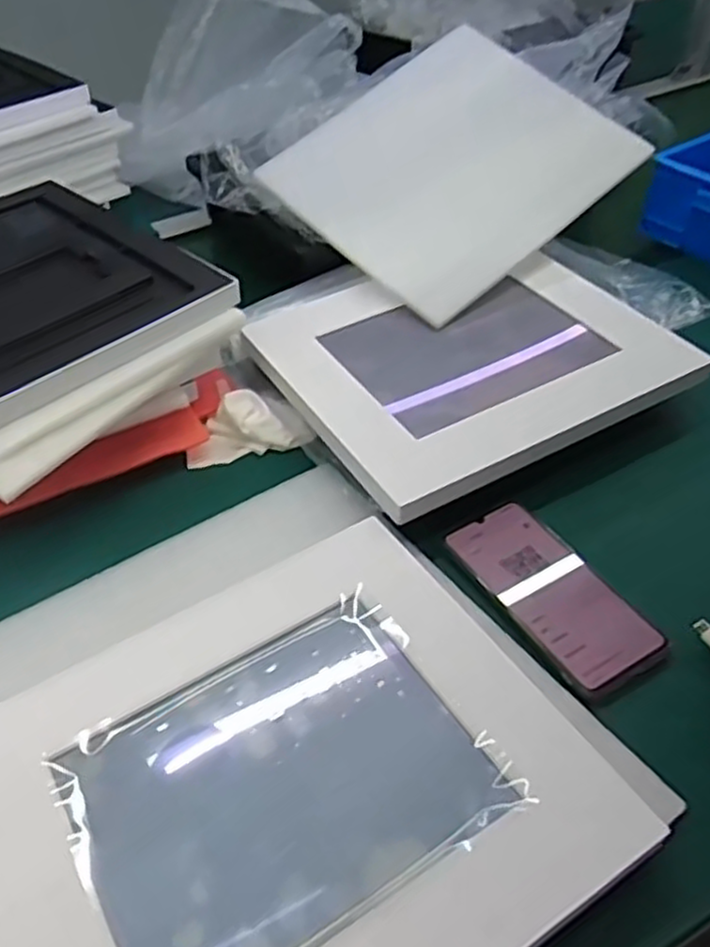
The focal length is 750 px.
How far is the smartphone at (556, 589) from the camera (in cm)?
50.1
